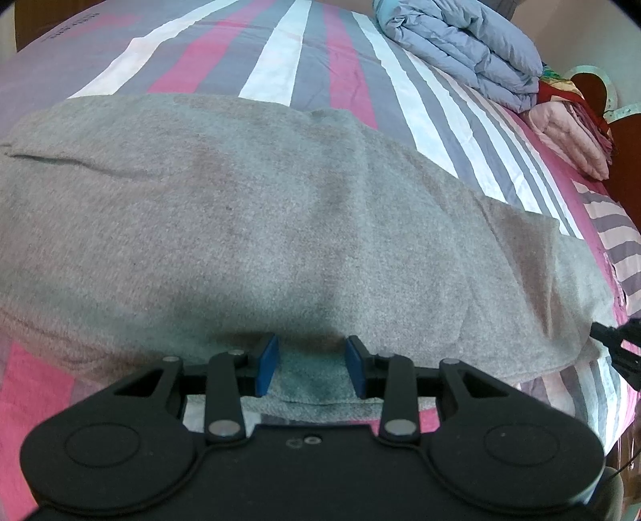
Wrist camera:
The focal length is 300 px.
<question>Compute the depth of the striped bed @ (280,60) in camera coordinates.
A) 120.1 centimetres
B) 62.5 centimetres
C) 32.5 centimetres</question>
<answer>C</answer>
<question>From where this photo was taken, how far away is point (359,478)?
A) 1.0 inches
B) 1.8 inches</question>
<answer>B</answer>
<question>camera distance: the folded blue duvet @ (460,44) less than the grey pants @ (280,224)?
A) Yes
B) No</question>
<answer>B</answer>
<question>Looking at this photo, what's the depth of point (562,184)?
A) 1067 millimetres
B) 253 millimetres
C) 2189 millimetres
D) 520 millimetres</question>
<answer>D</answer>
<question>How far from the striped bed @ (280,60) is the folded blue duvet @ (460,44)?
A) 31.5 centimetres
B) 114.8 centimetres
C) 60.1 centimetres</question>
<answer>C</answer>
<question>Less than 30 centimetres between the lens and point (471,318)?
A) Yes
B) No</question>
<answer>A</answer>
